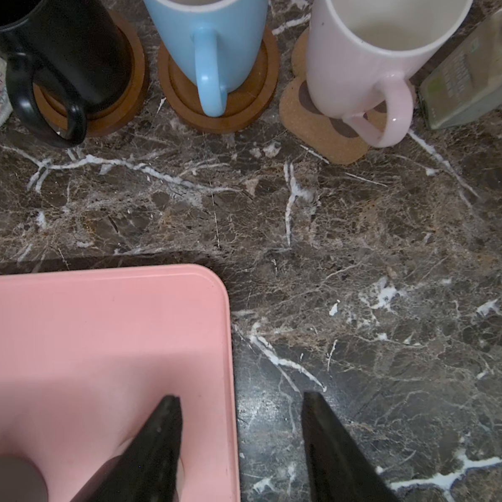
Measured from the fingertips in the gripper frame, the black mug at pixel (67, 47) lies 113 mm left, 116 mm up and 163 mm forward.
